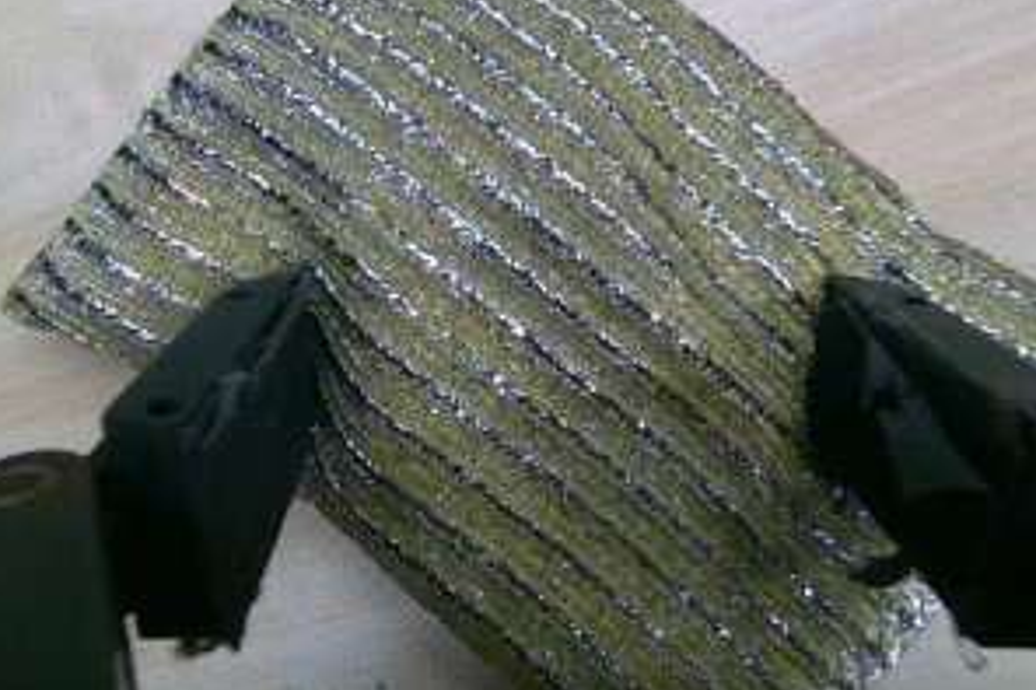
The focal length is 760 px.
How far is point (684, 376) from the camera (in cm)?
11.0
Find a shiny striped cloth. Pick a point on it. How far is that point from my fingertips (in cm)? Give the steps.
Where the fingertips would meet: at (562, 338), depth ≈ 11.4 cm
Shiny striped cloth: at (456, 124), depth ≈ 11.3 cm
Ahead = object depth − fingertip depth = 11.3 − 11.4 = -0.1 cm
Right of the fingertips ≈ -1.6 cm
Down from the fingertips ≈ -3.2 cm
Total distance = √(ahead² + right² + down²) = √((-0.1)² + (-1.6)² + (-3.2)²) = 3.6 cm
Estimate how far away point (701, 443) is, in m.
0.11
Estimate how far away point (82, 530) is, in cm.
5.9
